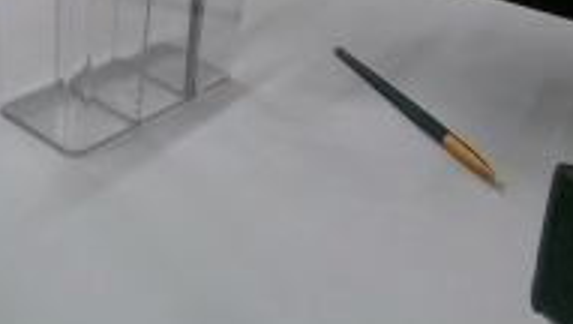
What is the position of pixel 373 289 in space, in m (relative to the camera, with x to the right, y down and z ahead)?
(0.032, 0.049, 0.261)

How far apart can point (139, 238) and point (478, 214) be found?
0.157 metres

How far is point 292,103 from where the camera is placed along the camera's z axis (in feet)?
1.213

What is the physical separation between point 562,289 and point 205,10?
0.855 feet

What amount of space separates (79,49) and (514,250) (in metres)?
0.205

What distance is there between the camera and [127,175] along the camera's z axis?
0.941 feet

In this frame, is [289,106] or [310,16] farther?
[310,16]

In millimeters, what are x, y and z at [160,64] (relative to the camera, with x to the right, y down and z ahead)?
(-62, -47, 311)

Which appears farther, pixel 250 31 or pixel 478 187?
pixel 250 31

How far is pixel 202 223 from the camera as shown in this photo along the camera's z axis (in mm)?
271

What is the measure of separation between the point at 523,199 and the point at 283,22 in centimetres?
20.8

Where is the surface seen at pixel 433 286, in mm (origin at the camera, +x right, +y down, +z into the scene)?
(56, 49, 271)

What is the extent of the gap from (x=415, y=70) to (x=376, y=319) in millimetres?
226

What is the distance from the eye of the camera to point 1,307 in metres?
0.212

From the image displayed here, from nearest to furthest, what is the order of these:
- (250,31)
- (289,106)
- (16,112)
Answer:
(16,112), (289,106), (250,31)

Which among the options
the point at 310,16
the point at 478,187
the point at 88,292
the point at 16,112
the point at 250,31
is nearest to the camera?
the point at 88,292

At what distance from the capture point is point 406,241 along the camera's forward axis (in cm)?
29.1

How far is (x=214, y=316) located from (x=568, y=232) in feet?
0.526

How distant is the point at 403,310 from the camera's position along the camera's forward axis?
255 mm

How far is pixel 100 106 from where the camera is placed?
287 millimetres

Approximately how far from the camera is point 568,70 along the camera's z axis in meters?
0.478

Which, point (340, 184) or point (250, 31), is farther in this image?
point (250, 31)

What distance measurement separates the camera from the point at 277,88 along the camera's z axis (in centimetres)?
38.2
